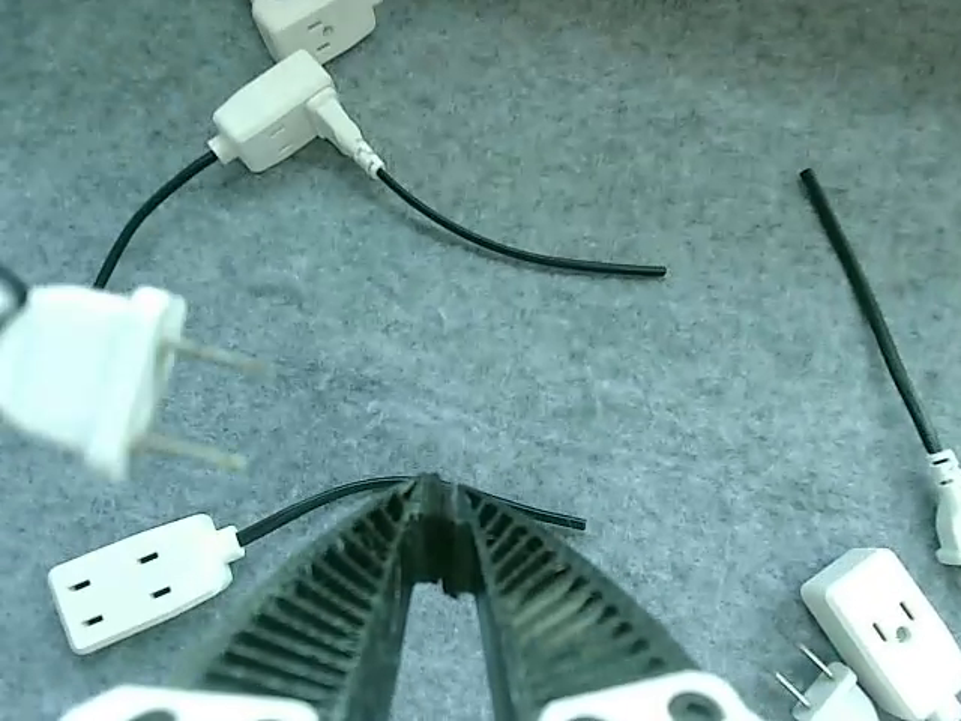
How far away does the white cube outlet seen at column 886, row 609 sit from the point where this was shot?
Somewhere near 0.221 m.
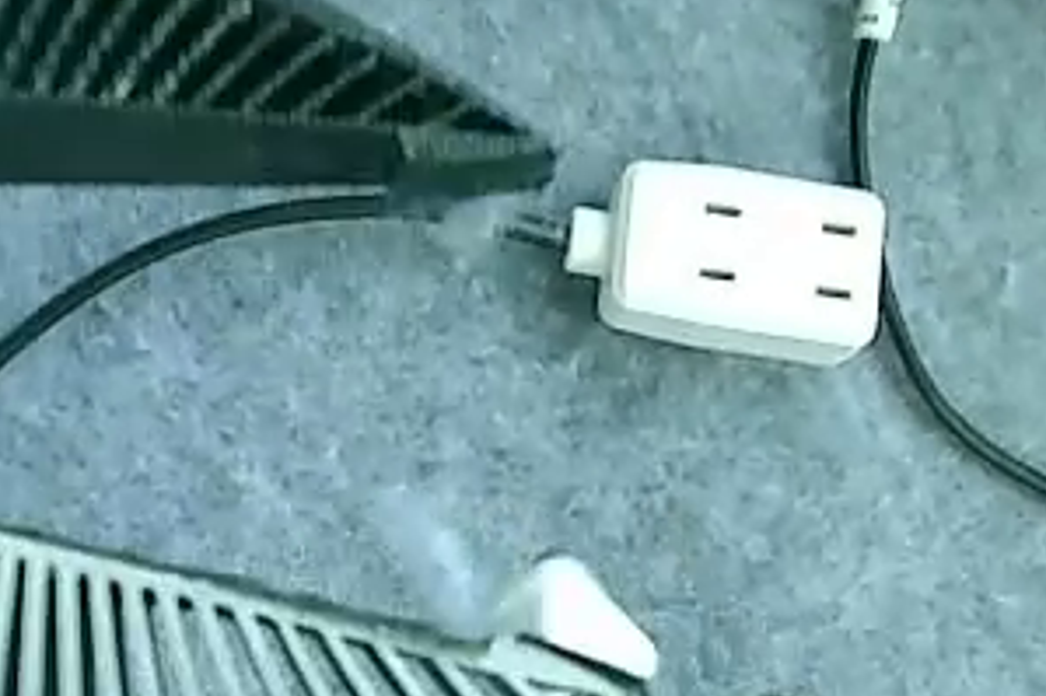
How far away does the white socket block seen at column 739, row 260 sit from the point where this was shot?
Somewhere near 0.282 m.
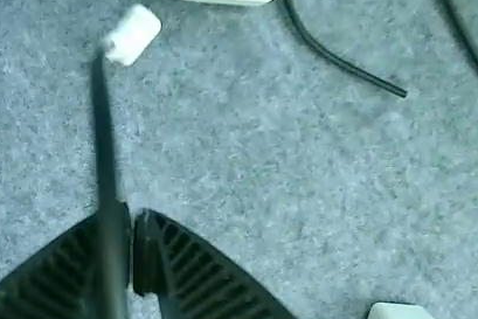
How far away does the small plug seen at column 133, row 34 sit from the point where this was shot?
Somewhere near 0.217 m.
